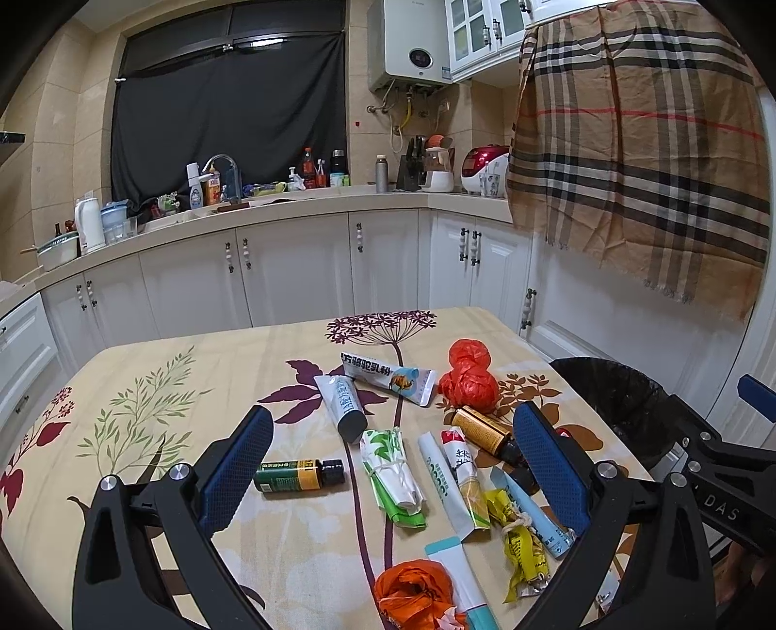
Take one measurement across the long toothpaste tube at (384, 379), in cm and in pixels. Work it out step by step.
True size ≈ 9.8 cm
Endpoints: (345, 371), (434, 390)
Apparent size = √((434 - 345)² + (390 - 371)²) = 91 px
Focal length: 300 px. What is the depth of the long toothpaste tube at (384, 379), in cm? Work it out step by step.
Distance = focal length · true size / apparent size = 300 · 9.8 / 91 = 32.3 cm
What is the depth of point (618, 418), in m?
0.43
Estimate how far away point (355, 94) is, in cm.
130.1
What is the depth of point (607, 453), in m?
0.20
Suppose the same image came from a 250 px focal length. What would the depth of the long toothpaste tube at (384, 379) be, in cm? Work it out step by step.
Distance = focal length · true size / apparent size = 250 · 9.8 / 91 = 26.9 cm
